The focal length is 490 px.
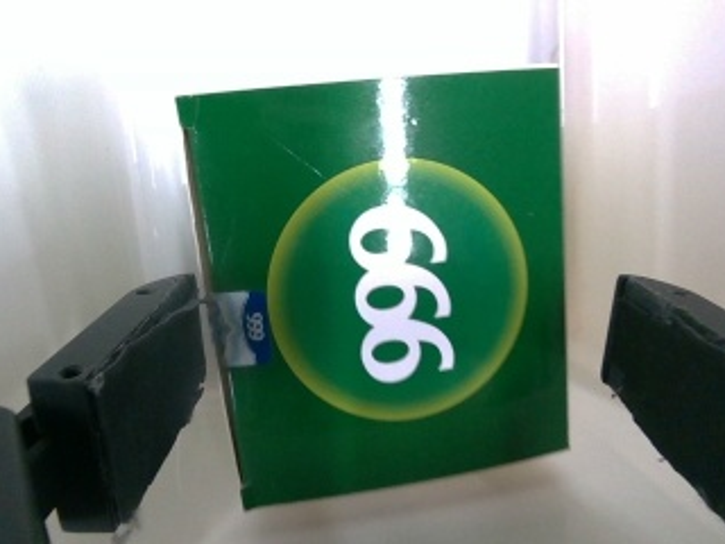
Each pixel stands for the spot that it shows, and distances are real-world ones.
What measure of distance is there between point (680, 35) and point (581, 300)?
0.345 ft

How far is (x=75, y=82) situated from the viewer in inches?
6.23

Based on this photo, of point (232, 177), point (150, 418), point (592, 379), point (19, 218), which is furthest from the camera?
point (592, 379)

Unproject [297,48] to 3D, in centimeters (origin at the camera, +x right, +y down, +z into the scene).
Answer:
(-2.2, -7.5, 16.6)

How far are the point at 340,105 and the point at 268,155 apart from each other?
1.8cm

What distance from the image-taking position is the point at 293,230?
0.340ft

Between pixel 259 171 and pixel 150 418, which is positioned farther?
pixel 259 171

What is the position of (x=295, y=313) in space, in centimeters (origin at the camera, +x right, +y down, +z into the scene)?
(-1.4, 0.9, 10.6)

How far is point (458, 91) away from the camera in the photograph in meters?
0.103

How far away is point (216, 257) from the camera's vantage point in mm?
95

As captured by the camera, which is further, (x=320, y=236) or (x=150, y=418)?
(x=320, y=236)

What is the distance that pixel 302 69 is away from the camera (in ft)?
0.549

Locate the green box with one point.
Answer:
(395, 284)

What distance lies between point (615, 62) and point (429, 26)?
71mm

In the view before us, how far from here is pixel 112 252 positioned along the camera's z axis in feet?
0.552

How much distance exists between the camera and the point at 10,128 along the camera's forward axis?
0.518 ft

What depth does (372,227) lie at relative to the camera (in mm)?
106

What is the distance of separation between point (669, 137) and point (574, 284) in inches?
2.64
